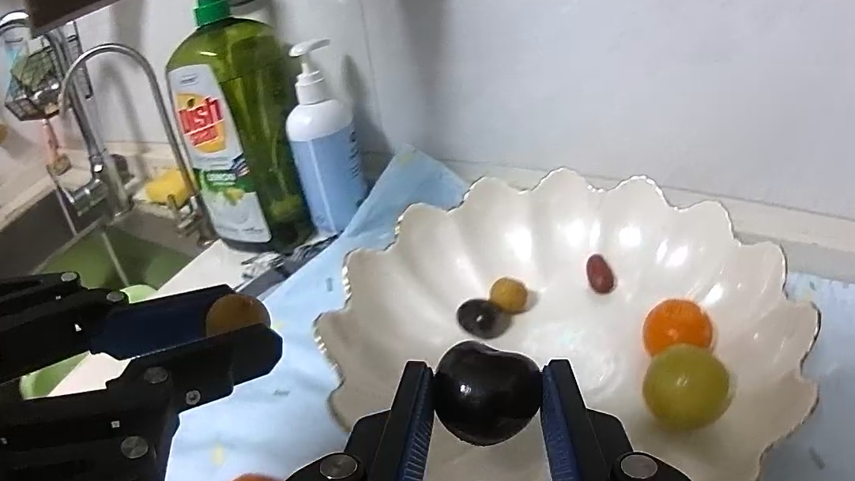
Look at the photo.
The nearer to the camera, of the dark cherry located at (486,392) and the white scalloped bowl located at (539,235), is the dark cherry.
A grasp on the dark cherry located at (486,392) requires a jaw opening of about one inch.
